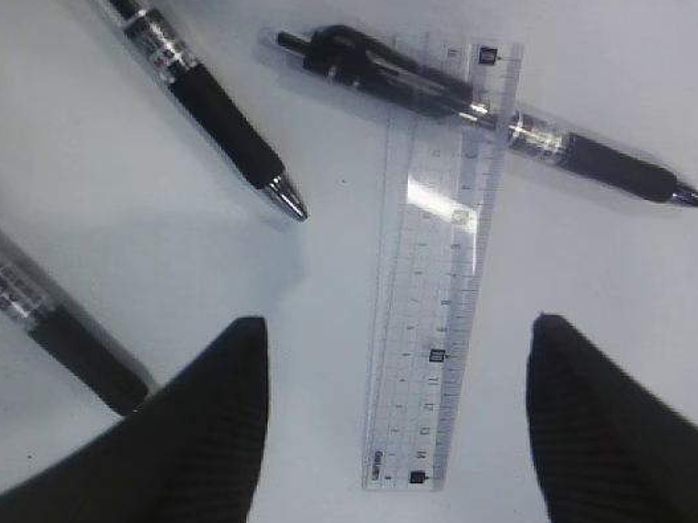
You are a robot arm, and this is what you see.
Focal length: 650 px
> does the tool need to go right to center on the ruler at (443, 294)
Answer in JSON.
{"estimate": true}
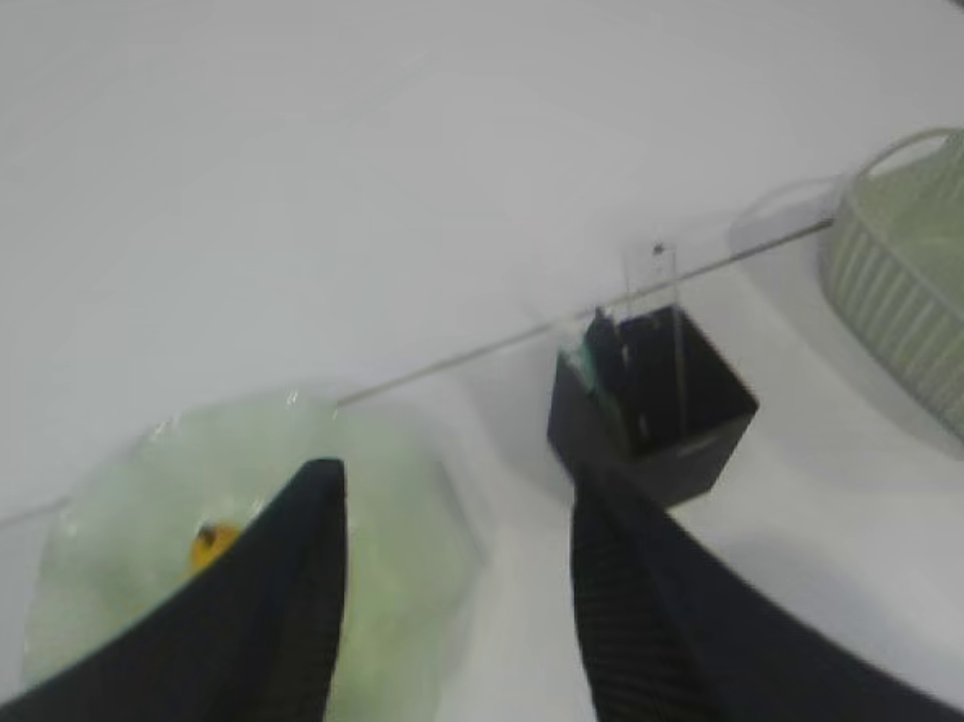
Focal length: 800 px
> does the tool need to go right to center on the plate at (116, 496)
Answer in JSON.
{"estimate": false}
